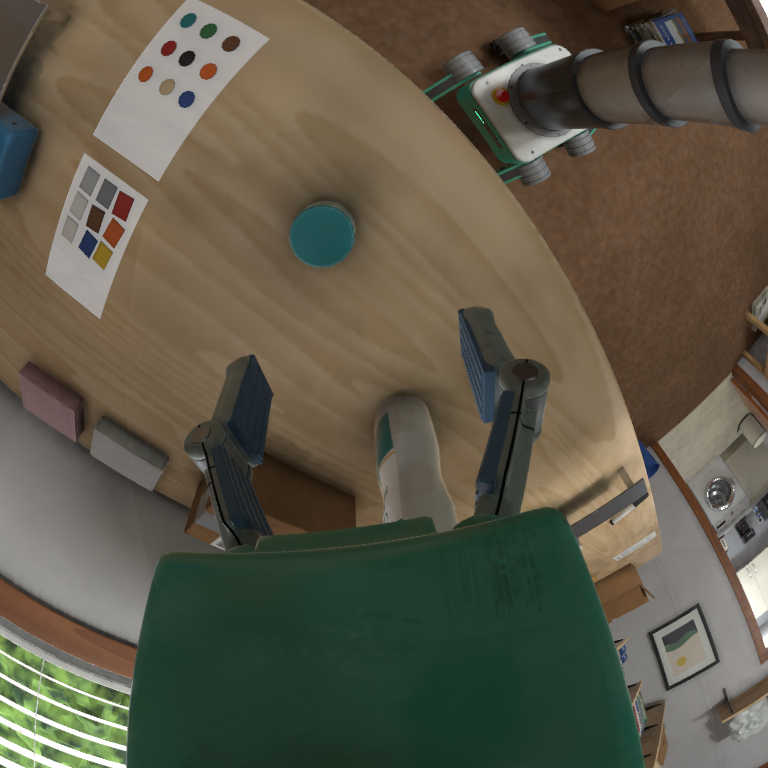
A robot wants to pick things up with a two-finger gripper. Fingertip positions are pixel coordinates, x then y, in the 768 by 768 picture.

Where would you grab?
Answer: [[285, 213], [364, 246]]

